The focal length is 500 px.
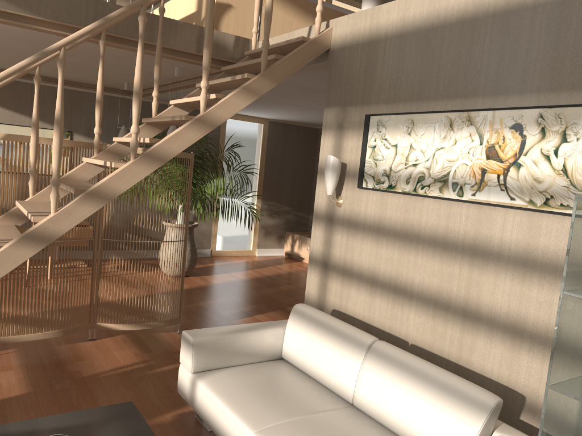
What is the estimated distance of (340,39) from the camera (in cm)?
359

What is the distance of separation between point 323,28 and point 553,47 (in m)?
1.84

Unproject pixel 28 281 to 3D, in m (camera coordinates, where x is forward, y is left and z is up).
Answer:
(3.77, 1.96, -0.47)

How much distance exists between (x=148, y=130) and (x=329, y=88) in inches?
57.3

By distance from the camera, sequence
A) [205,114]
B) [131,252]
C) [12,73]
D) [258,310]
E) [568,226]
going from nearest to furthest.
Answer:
[568,226] → [12,73] → [205,114] → [258,310] → [131,252]

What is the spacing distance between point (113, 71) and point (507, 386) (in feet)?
16.6

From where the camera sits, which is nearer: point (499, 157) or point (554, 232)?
point (554, 232)

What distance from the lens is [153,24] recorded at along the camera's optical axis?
400cm

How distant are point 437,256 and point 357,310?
30.1 inches

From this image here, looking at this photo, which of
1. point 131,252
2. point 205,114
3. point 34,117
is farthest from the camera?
point 131,252

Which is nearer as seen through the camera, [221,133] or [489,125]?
[489,125]

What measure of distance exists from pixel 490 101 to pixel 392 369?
1.45m

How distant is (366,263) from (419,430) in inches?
48.7

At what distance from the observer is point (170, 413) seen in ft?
10.3

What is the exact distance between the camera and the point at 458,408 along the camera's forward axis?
215 centimetres

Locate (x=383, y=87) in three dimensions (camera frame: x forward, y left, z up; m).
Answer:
(3.22, -0.59, 0.83)

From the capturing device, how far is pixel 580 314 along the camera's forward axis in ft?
5.63

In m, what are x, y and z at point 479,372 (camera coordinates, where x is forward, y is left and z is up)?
(2.59, -0.97, -0.80)

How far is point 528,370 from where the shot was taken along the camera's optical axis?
2.38 metres

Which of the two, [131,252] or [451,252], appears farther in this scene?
[131,252]

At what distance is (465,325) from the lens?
2.67 meters

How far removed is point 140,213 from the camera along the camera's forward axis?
25.2 feet

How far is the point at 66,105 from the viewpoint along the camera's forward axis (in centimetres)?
690
